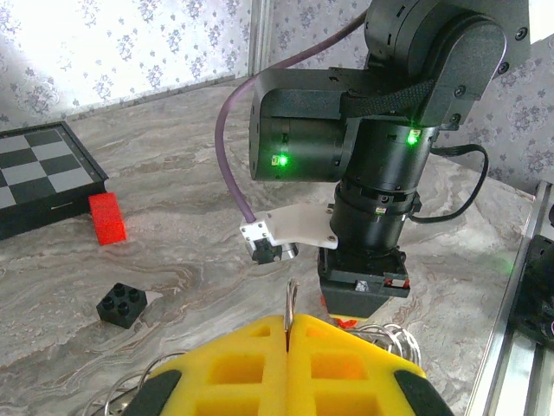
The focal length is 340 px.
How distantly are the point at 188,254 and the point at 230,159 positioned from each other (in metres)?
0.22

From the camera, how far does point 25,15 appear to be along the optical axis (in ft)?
1.69

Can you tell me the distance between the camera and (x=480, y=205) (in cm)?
55.3

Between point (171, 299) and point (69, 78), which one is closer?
point (171, 299)

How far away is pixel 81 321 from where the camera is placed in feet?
1.03

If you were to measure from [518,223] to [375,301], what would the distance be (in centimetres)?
38.8

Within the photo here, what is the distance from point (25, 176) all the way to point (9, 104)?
0.24 m

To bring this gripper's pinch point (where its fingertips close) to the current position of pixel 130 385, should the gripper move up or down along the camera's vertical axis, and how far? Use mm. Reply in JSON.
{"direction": "down", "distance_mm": 111}

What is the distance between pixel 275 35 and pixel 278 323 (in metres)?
0.94

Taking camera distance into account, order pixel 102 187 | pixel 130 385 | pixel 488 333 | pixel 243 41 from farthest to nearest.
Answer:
pixel 243 41
pixel 102 187
pixel 488 333
pixel 130 385

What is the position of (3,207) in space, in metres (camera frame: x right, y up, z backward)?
(-0.298, 0.001, -0.360)

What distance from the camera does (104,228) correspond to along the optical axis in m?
0.38

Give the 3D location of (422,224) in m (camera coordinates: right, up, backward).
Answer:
(0.206, -0.024, -0.493)

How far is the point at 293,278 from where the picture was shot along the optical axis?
0.40 meters

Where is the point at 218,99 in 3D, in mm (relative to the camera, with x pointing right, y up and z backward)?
(-140, 244, -757)

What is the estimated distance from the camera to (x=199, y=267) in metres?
0.38

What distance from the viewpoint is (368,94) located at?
197 mm

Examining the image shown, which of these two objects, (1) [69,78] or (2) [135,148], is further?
(1) [69,78]

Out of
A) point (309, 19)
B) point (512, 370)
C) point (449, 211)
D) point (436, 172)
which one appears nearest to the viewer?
point (512, 370)

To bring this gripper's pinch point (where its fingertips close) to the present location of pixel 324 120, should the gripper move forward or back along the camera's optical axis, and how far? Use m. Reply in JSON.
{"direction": "forward", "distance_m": 0.115}

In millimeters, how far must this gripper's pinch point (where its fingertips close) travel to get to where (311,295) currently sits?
287

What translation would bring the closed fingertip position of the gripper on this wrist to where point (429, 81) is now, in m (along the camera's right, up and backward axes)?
(0.078, 0.102, -0.086)

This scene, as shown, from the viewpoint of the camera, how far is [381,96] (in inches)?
7.58

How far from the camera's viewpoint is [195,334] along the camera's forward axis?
1.051ft

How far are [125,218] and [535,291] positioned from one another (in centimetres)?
50.9

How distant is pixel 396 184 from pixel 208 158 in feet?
1.28
